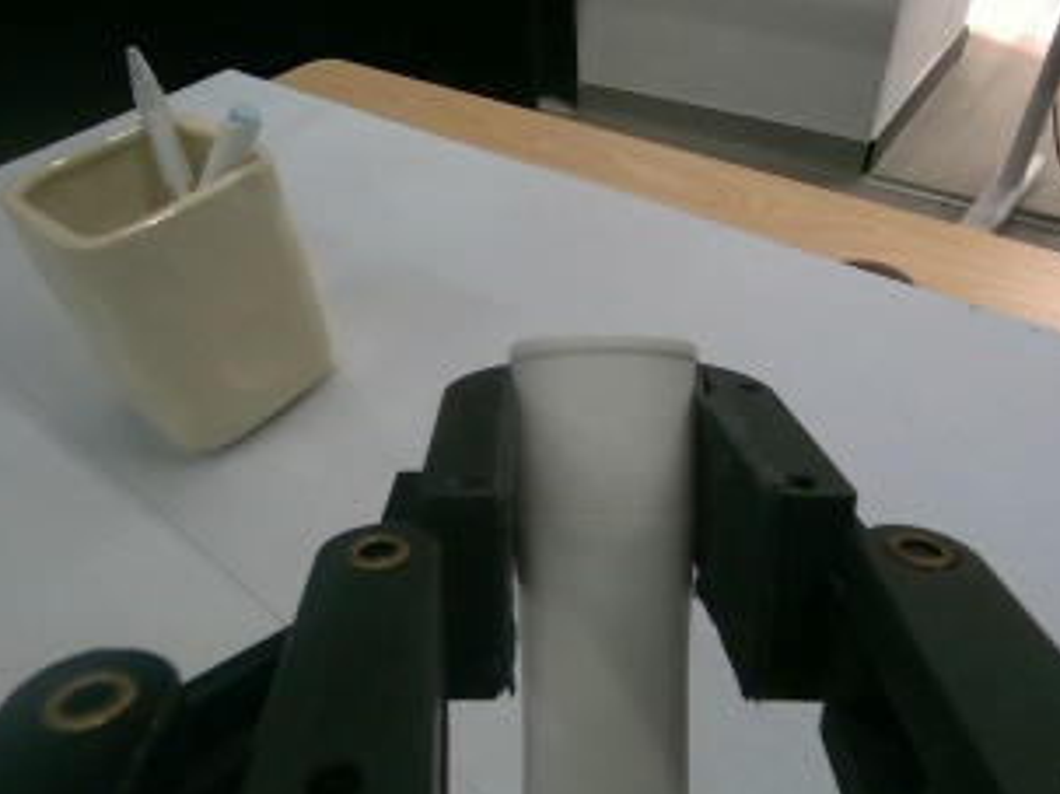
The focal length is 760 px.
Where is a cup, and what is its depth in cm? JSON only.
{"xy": [176, 274], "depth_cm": 26.2}
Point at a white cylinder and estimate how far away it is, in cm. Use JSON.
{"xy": [603, 386], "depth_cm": 9.0}
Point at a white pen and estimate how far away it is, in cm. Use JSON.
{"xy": [152, 99], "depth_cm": 29.8}
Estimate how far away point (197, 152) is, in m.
0.307
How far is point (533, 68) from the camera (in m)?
1.447
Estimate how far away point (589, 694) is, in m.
0.090
